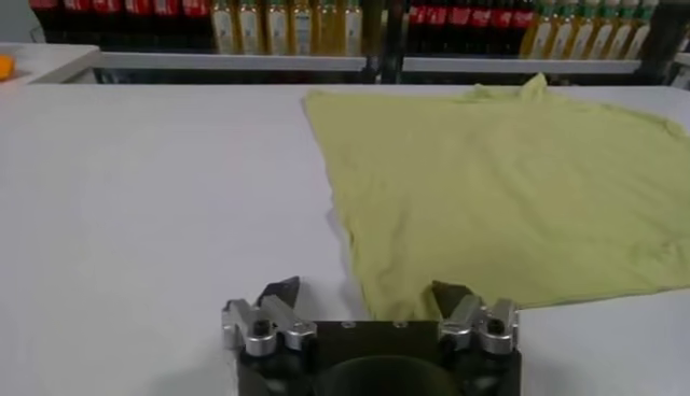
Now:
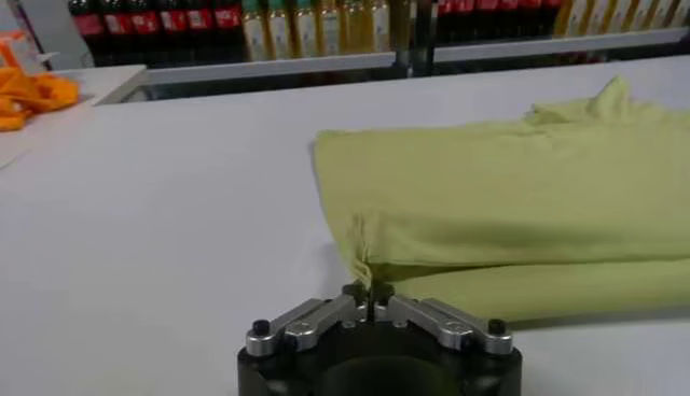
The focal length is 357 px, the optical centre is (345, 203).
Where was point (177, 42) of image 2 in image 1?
[140, 26]
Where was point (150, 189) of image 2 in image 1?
[69, 179]
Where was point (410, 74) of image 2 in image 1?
[378, 81]
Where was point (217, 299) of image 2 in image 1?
[112, 303]
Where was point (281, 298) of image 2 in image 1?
[184, 305]
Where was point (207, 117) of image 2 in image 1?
[151, 107]
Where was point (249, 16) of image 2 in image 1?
[218, 7]
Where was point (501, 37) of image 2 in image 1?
[471, 52]
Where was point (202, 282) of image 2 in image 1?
[100, 283]
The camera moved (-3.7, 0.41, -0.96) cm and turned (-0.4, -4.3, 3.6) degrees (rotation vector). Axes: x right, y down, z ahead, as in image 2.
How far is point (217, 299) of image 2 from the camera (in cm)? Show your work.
In image 1: (112, 303)
Lens distortion: small
Corrected for the turn = (112, 303) rotated by (0.4, 4.3, -3.6) degrees = (155, 309)
Shift in x = 155 - 217 = -62 px
Pixels from centre = 155 - 345 = -190 px
Depth = (focal length · move right - pixels from centre · move ahead) / shift = (357 · (-3.7) - (-190) · (-0.96)) / (-62) = (-1320.9 - 182.4) / (-62) = -1503.3 / (-62) = 24.2 cm
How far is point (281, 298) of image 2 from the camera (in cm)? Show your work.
In image 1: (184, 305)
Lens distortion: small
Corrected for the turn = (184, 305) rotated by (0.4, 4.3, -3.6) degrees = (222, 308)
Shift in x = 222 - 281 = -59 px
Pixels from centre = 222 - 345 = -123 px
Depth = (focal length · move right - pixels from centre · move ahead) / shift = (357 · (-3.7) - (-123) · (-0.96)) / (-59) = (-1320.9 - 118.08) / (-59) = -1438.98 / (-59) = 24.4 cm
